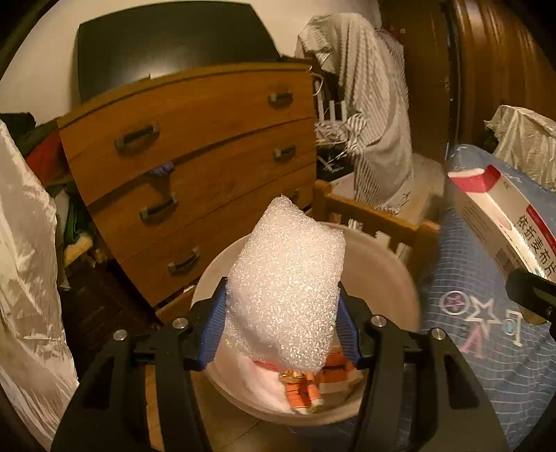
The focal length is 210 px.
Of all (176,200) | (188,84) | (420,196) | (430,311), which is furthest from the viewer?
(420,196)

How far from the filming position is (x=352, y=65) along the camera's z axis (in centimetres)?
92.8

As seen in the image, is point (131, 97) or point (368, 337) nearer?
point (368, 337)

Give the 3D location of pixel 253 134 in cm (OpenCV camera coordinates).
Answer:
(-7.6, -27.6, 57.0)

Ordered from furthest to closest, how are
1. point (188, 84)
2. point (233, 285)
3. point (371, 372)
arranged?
1. point (188, 84)
2. point (233, 285)
3. point (371, 372)

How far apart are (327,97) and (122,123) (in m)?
1.234

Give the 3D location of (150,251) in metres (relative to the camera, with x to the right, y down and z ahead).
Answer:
(-0.337, 0.057, 0.478)

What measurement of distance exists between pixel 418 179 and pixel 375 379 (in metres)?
1.986

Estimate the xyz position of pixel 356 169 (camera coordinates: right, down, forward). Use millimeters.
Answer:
(373, -295, 972)

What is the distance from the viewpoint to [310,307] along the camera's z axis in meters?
0.089

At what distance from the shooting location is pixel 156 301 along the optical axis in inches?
20.88

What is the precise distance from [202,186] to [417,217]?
1.260 m

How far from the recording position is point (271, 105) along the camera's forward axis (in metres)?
0.563

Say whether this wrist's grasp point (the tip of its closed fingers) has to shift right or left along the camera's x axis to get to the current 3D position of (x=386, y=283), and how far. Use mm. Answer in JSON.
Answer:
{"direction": "right", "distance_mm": 130}

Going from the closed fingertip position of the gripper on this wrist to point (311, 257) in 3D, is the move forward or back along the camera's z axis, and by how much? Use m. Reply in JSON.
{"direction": "back", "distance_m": 0.024}

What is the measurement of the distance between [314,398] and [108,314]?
2.001 feet

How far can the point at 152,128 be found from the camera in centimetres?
35.3

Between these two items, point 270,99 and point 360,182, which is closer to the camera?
point 270,99

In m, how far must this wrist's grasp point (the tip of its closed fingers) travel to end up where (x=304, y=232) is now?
0.038

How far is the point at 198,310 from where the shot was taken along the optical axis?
8.2cm

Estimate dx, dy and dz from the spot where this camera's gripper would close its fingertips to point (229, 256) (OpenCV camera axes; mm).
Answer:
(-65, -1, 139)

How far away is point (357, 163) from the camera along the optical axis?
3.133 feet

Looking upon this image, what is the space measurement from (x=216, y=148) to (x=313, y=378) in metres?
0.539

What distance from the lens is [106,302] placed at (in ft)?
1.429

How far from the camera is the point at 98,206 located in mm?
337

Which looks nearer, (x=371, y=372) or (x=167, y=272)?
(x=371, y=372)

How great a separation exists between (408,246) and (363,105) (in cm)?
103.4
